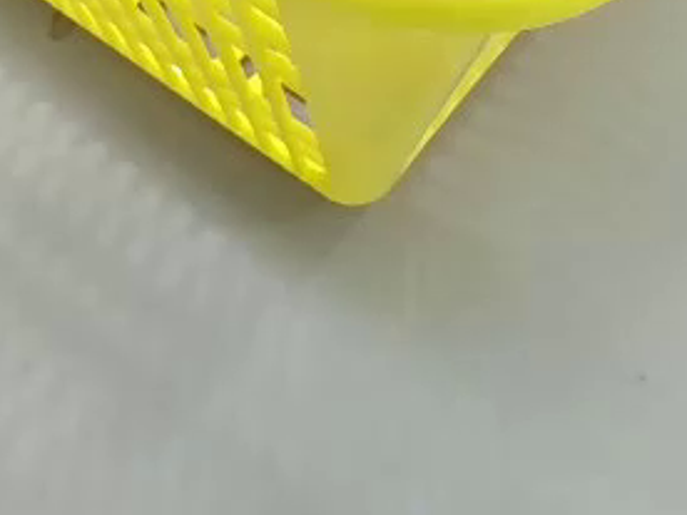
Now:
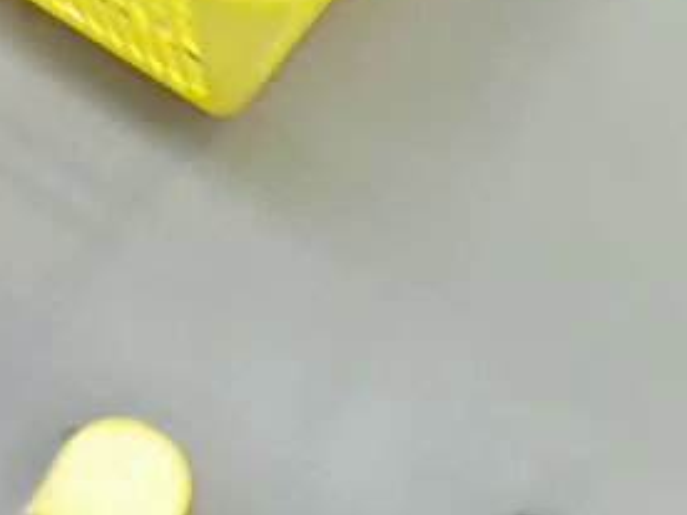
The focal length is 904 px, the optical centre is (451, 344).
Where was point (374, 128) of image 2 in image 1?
[595, 229]
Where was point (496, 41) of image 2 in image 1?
out of view
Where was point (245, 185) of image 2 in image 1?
[390, 317]
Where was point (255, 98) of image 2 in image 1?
[402, 181]
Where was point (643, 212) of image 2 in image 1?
out of view
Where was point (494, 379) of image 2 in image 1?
out of view
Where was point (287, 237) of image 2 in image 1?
[456, 404]
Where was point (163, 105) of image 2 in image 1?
[262, 182]
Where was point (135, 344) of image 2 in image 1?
out of view
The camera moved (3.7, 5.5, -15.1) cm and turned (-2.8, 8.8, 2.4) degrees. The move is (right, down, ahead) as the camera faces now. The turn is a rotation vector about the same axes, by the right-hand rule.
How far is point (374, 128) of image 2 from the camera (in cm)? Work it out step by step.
In image 1: (595, 229)
Lens distortion: small
With the camera's turn undone = (595, 229) rotated by (2.8, -8.8, -2.4) degrees = (450, 182)
Disparity in x = 450 - 374 = 76 px
Pixels from centre = 450 - 451 = -1 px
Depth = (focal length * move right - pixels from centre * move ahead) / disparity = (904 * 3.7 - (-1) * (-15.1)) / 76 = (3344.8 - 15.1) / 76 = 3329.7 / 76 = 43.8 cm
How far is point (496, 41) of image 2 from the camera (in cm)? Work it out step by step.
In image 1: out of view, so can't triangulate
Depth: about 45.3 cm
